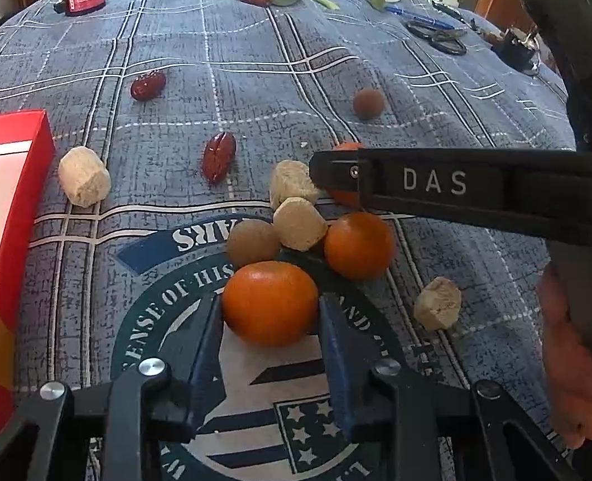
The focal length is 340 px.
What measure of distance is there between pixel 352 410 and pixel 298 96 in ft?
0.734

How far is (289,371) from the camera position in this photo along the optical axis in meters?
0.128

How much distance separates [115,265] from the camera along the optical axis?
0.138 meters

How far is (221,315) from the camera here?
0.110 metres

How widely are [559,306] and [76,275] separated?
19.1 centimetres

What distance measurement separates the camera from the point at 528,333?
6.11 inches

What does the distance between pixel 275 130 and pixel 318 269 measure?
99 millimetres

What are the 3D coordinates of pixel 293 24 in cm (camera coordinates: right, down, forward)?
(0.1, -20.1, 27.7)

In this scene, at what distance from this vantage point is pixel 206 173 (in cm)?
17.4

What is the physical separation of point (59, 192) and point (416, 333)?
0.194 meters

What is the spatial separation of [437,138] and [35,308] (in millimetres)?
267

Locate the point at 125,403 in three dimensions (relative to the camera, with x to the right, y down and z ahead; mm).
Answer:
(-36, 36, 62)

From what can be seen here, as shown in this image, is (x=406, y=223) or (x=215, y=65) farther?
(x=215, y=65)

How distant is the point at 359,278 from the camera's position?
0.152 meters

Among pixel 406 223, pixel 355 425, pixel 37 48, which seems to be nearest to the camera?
pixel 355 425

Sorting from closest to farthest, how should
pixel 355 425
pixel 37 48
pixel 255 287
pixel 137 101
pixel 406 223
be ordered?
pixel 355 425, pixel 255 287, pixel 406 223, pixel 137 101, pixel 37 48

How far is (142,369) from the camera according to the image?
0.074 meters

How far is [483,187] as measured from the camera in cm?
7.0

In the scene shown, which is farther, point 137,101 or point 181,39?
point 181,39

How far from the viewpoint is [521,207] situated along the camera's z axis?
6.4cm

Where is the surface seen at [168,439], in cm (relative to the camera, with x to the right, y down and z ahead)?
(-2.7, 4.6, 6.4)

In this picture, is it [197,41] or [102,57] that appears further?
[197,41]

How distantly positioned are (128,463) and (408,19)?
0.565 m
